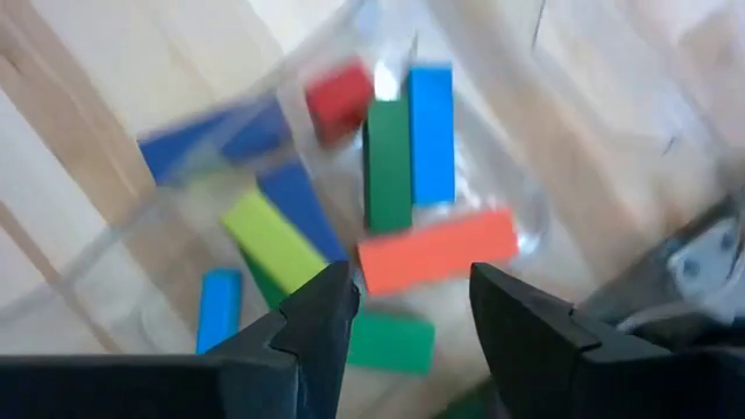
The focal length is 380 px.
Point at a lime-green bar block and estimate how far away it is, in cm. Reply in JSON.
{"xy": [268, 238], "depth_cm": 19.0}
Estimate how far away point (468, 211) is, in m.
0.235
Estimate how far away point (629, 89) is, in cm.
24.4
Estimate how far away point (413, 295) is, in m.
0.234
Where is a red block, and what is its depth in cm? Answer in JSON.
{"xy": [340, 93], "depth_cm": 14.7}
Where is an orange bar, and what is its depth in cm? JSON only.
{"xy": [410, 260], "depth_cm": 21.5}
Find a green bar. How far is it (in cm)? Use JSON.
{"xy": [387, 123], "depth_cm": 20.9}
